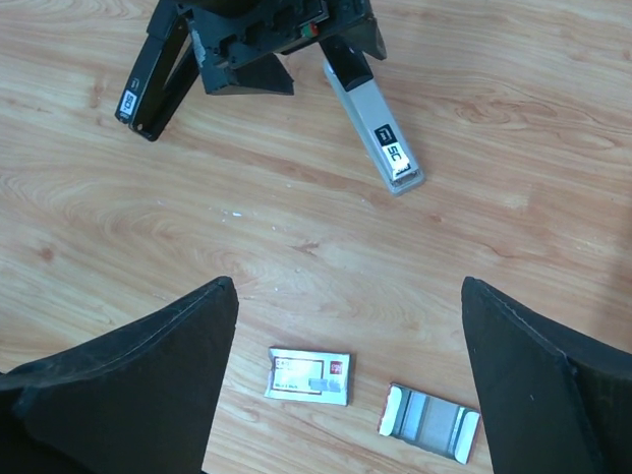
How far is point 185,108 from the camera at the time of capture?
1.438 ft

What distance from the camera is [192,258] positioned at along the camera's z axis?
15.97 inches

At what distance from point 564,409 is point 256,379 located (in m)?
0.33

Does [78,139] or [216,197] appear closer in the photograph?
[216,197]

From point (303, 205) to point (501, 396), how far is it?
0.30 metres

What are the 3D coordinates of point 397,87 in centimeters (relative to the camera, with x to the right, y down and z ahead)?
(7.4, -13.5, 38.9)

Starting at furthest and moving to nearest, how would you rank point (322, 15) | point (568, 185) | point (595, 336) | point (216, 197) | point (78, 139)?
point (78, 139) > point (216, 197) > point (568, 185) > point (595, 336) > point (322, 15)

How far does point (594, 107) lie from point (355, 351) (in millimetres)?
283

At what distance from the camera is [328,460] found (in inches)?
13.56

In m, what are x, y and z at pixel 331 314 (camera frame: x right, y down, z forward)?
(0.013, 0.065, 0.366)

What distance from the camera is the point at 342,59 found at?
34.5 cm

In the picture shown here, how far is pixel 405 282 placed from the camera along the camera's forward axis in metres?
0.36

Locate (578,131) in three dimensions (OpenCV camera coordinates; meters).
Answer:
(0.217, -0.087, 0.344)

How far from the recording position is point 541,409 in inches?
3.21

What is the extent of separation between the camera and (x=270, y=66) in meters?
0.33

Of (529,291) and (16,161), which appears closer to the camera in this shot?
(529,291)

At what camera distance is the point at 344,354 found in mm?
346

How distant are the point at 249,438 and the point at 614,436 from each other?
348 millimetres

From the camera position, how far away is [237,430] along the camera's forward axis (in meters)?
0.37

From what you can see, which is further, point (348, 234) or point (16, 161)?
point (16, 161)

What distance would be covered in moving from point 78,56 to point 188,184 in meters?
0.20

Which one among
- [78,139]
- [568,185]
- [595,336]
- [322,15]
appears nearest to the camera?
[322,15]

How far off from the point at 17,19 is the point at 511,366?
626 mm
